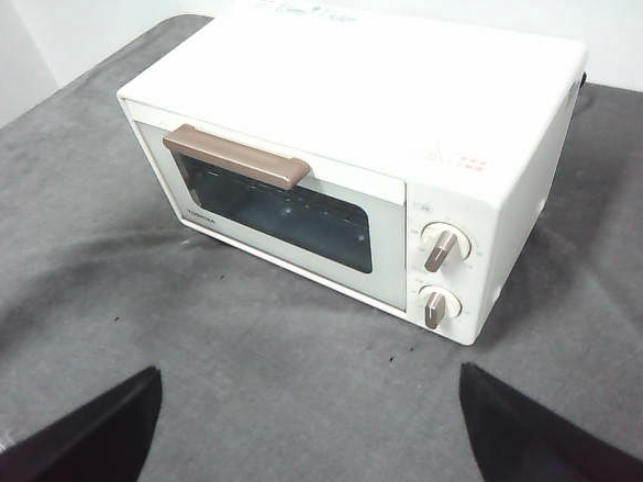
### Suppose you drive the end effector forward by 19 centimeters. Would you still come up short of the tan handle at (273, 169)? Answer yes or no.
yes

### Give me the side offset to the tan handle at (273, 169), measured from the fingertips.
My estimate is 2.9 centimeters left.

